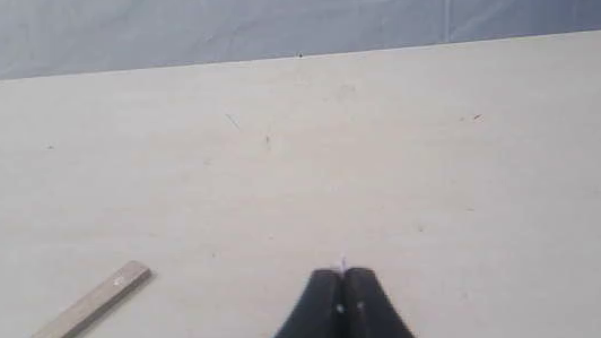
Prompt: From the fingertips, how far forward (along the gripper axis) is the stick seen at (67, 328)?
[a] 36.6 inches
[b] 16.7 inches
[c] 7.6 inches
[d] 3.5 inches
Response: [c] 7.6 inches

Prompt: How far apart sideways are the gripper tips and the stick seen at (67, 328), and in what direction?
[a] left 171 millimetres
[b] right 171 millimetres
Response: [a] left 171 millimetres

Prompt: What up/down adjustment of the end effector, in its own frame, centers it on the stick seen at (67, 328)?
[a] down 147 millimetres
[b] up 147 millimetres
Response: [a] down 147 millimetres

